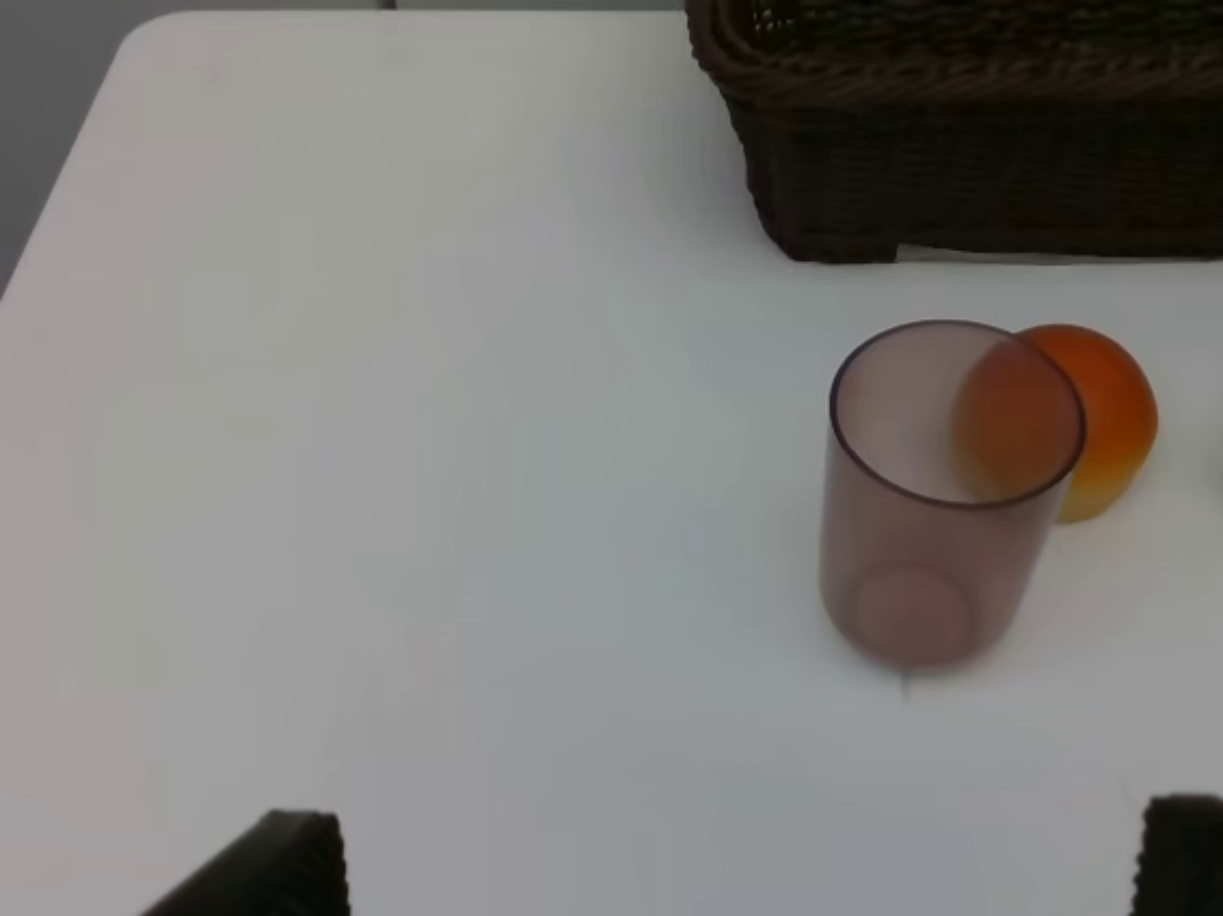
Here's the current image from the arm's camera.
1. If the photo were mistakenly rotated 180 degrees and then flipped left-to-right, which side of centre would the dark basket at pixel (1072, 128) be on, left or right?
Right
2. For someone facing the lens head-on, which arm, left or right, would have to reach across their body to touch the mauve cup?
Right
